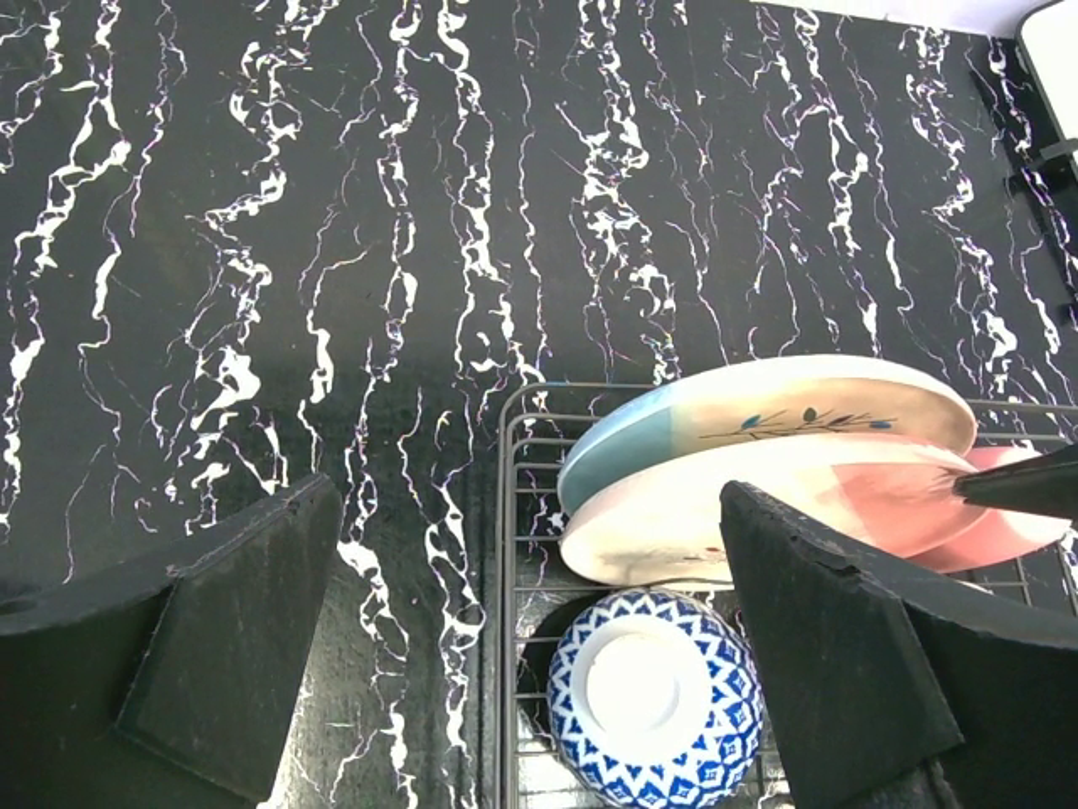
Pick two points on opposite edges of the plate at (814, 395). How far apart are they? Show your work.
Actual span ~ 16.8 cm
Edges: (572, 450), (955, 393)
Span in pixels = sqrt((955 - 572)**2 + (450 - 393)**2) = 387 px
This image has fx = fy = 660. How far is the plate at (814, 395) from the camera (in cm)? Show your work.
Distance from the camera = focal length * actual span / span in pixels = 660 * 16.8 / 387 = 28.7 cm
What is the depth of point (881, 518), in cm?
31.5
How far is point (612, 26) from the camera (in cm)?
58.9
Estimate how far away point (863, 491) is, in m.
0.285
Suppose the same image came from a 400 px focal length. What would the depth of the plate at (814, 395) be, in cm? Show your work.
Distance from the camera = focal length * actual span / span in pixels = 400 * 16.8 / 387 = 17.4 cm
